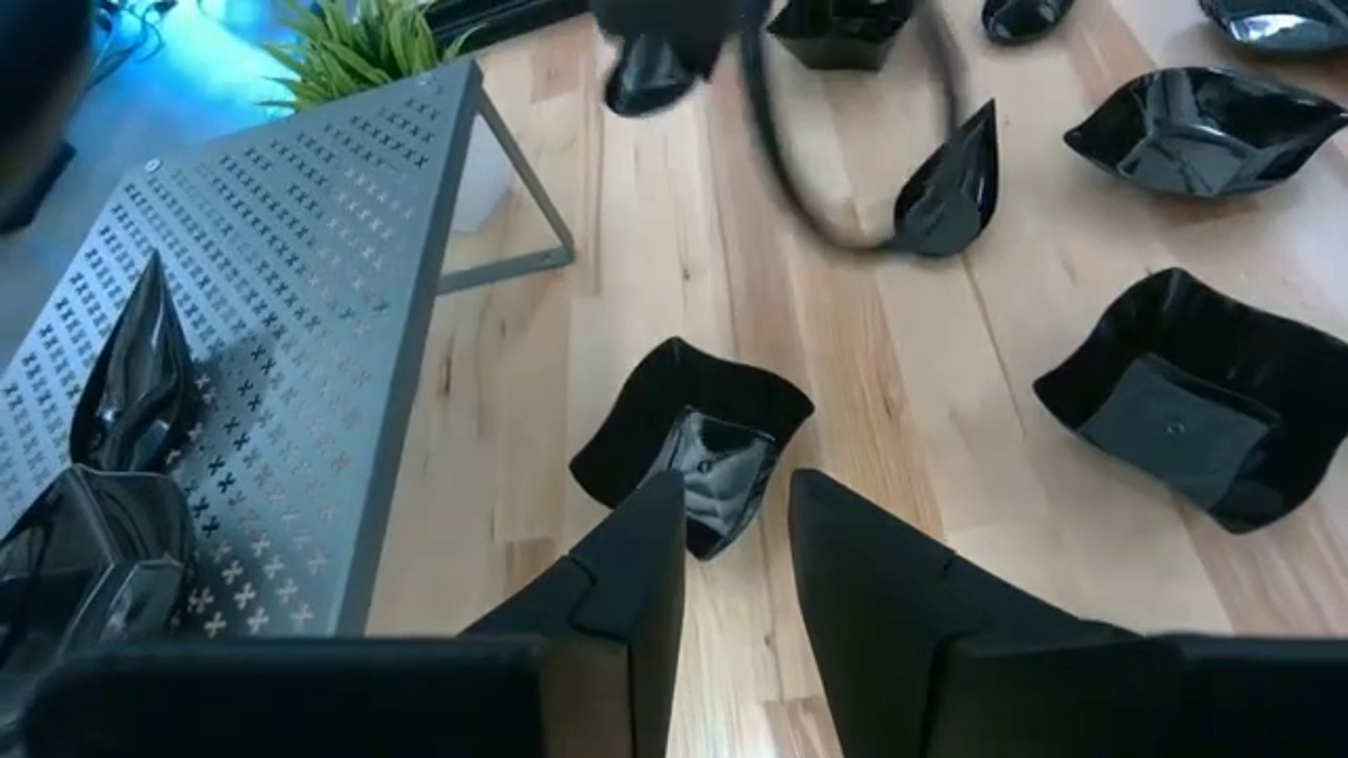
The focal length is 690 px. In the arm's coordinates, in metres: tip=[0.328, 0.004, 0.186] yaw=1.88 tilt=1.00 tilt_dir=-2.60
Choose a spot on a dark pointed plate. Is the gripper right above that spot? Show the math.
Dark pointed plate: pixel (1205, 133)
Spot straight below the gripper: (877, 708)
Gap right in the picture ≈ 0.191 m
Gap up in the picture ≈ 0.231 m
Picture right, in the arm's axes = (cos(yaw), sin(yaw)) = (cos(1.88), sin(1.88)) = (-0.304, 0.953)
Picture up, in the arm's axes = (-sin(yaw), cos(yaw)) = (-0.953, -0.304)
Move = gap right × picture right + gap up × picture up = 0.191 × (-0.304, 0.953) + 0.231 × (-0.953, -0.304) = (-0.278, 0.112) m
Goal = tip + move = (0.328, 0.004) + (-0.278, 0.112) = (0.050, 0.116) m
Distance to move = √((-0.278)² + 0.112²) = 0.300 m
Lined up (within 0.02 m)? 0.300 ≥ 0.02, so no
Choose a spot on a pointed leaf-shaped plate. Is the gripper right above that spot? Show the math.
Pointed leaf-shaped plate: pixel (948, 198)
Spot straight below the gripper: (877, 708)
Gap right in the picture ≈ 0.077 m
Gap up in the picture ≈ 0.235 m
Picture right, in the arm's axes = (cos(yaw), sin(yaw)) = (cos(1.88), sin(1.88)) = (-0.304, 0.953)
Picture up, in the arm's axes = (-sin(yaw), cos(yaw)) = (-0.953, -0.304)
Move = gap right × picture right + gap up × picture up = 0.077 × (-0.304, 0.953) + 0.235 × (-0.953, -0.304) = (-0.247, 0.002) m
Goal = tip + move = (0.328, 0.004) + (-0.247, 0.002) = (0.081, 0.006) m
Distance to move = √((-0.247)² + 0.002²) = 0.247 m
Lined up (within 0.02 m)? 0.247 ≥ 0.02, so no
